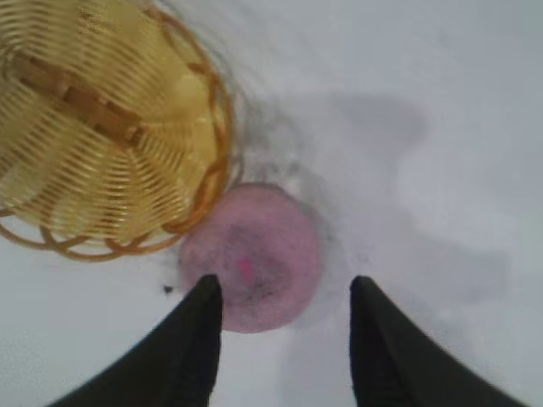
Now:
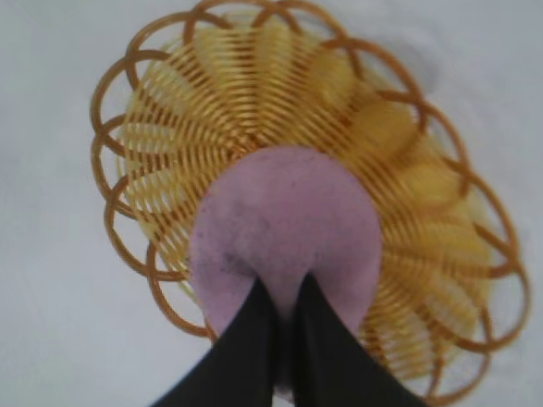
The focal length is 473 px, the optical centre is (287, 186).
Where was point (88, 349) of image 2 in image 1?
out of view
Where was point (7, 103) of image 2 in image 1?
out of view
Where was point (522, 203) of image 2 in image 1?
[272, 58]
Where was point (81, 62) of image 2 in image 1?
out of view
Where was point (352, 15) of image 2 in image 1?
out of view
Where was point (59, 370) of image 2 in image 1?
out of view
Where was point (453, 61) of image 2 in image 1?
out of view
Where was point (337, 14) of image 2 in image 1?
out of view
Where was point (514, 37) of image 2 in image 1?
out of view
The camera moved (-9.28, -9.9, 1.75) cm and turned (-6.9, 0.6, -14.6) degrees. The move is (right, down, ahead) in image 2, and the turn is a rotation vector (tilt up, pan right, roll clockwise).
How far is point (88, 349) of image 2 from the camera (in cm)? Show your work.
Match in image 1: out of view, so can't triangulate
Depth ≈ 23.6 cm
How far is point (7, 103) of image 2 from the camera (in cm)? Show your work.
Match in image 1: out of view, so can't triangulate
Depth ≈ 22.4 cm
